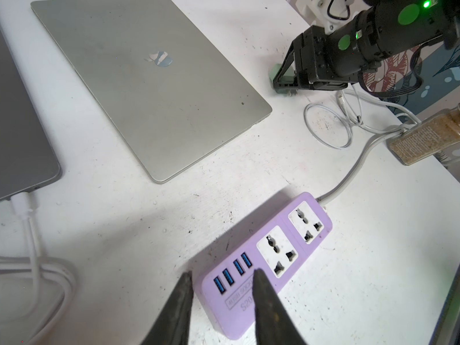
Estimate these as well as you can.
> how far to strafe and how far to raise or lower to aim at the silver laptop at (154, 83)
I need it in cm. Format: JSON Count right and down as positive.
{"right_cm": -8.7, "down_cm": -6.7}
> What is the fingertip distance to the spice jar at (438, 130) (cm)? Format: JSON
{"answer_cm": 42.0}
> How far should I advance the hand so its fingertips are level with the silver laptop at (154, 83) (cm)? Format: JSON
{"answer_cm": 21.4}
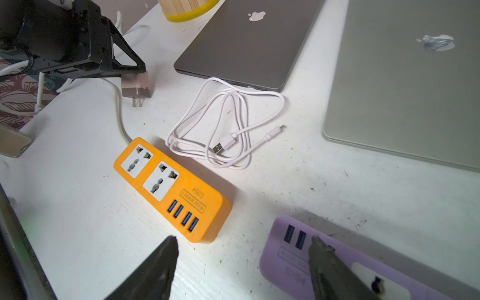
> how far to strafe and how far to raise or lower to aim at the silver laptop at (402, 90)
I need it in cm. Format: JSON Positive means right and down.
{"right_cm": 18.6, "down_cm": -5.8}
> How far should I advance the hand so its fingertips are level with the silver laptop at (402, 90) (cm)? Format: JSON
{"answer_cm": 13.9}
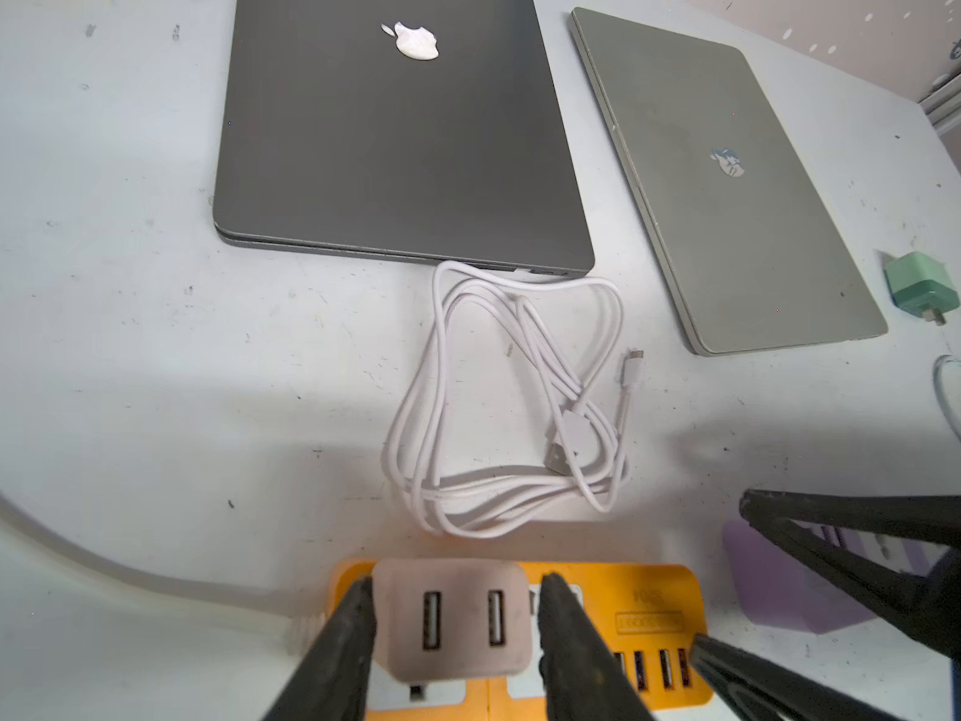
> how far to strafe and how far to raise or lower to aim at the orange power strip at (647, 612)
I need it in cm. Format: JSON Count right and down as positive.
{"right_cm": 8.0, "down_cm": 7.5}
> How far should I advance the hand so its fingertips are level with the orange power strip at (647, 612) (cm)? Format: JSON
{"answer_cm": 4.5}
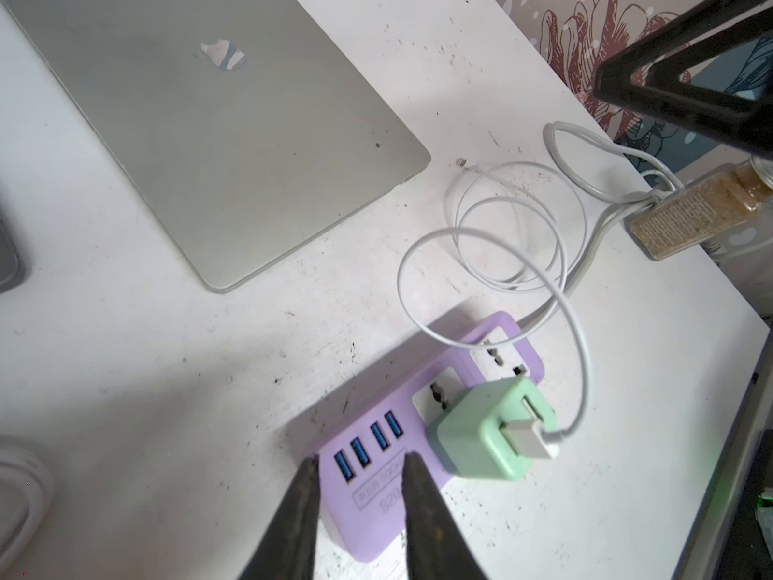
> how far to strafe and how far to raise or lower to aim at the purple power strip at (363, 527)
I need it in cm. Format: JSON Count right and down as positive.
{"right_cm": 0.2, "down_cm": 6.6}
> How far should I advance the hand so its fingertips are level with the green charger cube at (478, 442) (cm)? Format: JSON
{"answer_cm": 2.9}
